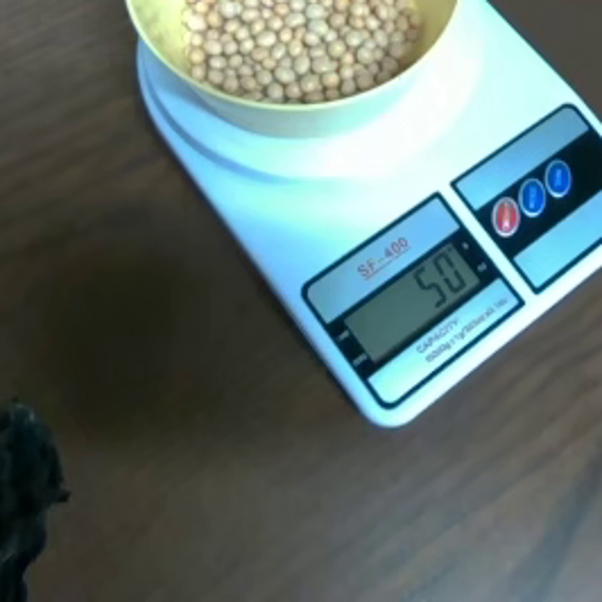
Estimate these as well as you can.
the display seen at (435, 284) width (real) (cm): 2
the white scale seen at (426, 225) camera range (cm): 29
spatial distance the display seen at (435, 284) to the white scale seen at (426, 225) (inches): 1
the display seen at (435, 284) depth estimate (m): 0.28
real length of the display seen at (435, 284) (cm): 5
